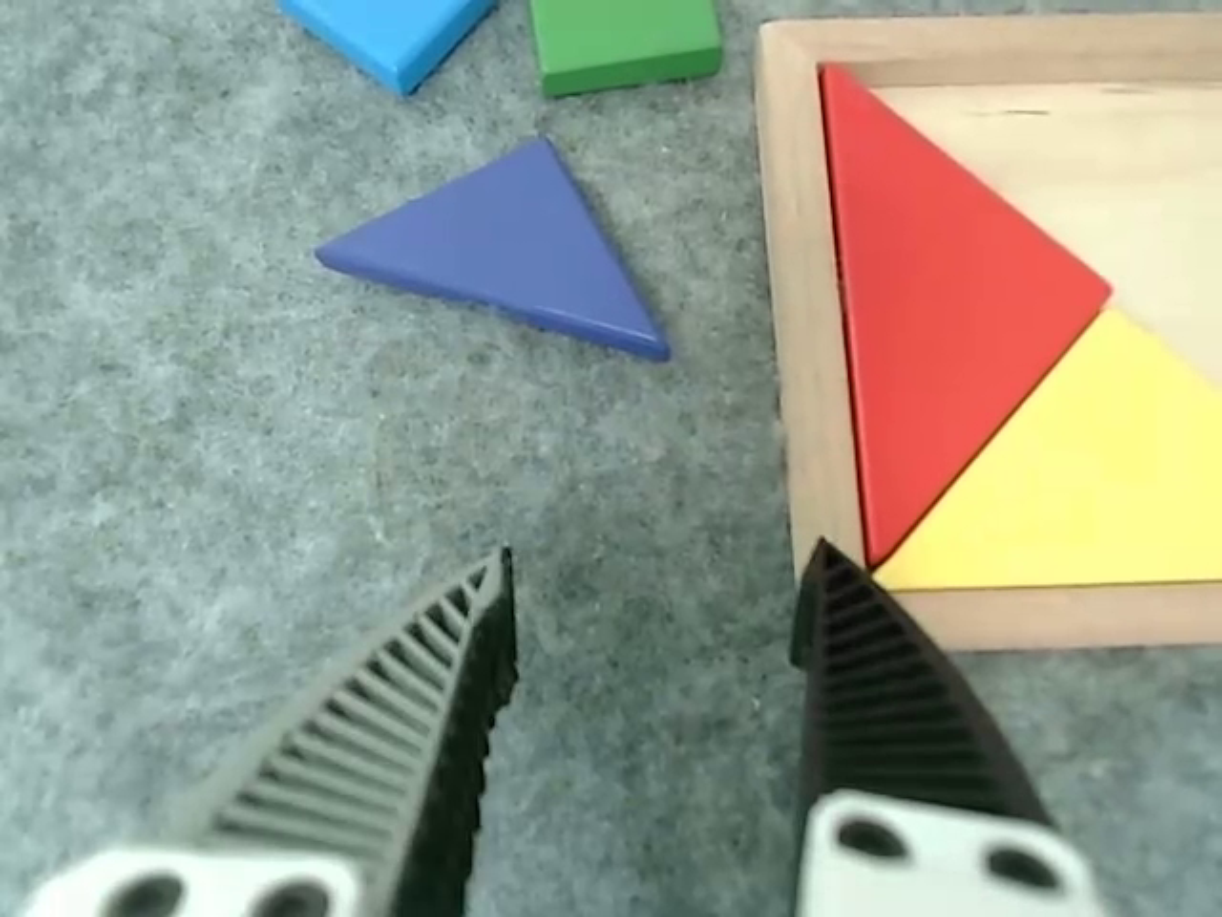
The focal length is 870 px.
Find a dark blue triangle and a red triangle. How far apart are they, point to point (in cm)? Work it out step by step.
Dark blue triangle: at (506, 251), depth: about 12.8 cm
Red triangle: at (936, 287), depth: about 13.3 cm
Gap across the image: about 6.5 cm
Depth gap = 13.3 - 12.8 = 0.5 cm
Total distance = sqrt(gap across the image^2 + depth gap^2) = sqrt(6.5^2 + 0.5^2) = 6.5 cm
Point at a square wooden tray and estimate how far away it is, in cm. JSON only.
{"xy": [787, 287], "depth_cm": 13.2}
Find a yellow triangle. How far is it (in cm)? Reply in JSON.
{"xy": [1089, 480], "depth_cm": 12.8}
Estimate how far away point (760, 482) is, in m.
0.131
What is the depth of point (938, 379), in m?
0.130
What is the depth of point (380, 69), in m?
0.137
